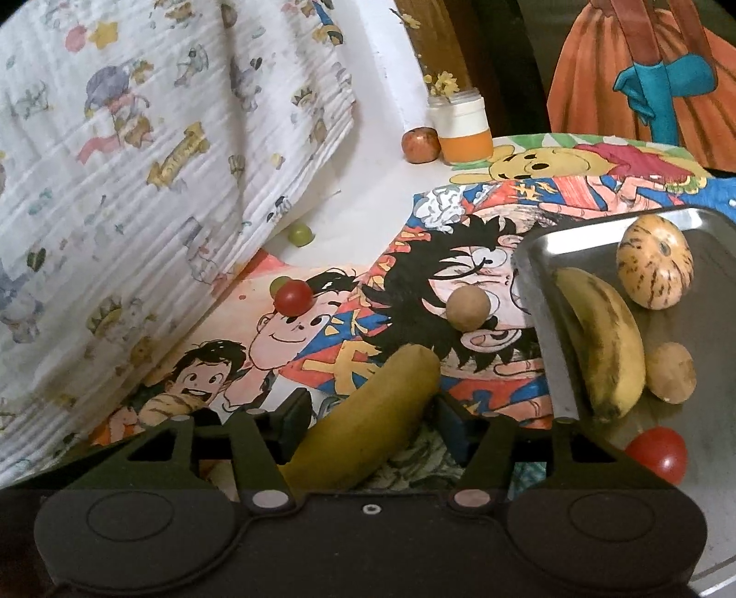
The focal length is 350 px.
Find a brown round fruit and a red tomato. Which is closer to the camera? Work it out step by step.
Brown round fruit: at (652, 254), depth ≈ 13.5 cm
Red tomato: at (295, 297), depth ≈ 27.0 cm
Compare the depths: 13.5 < 27.0
Answer: brown round fruit
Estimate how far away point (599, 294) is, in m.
0.15
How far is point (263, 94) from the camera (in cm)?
30.3
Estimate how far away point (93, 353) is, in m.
0.20
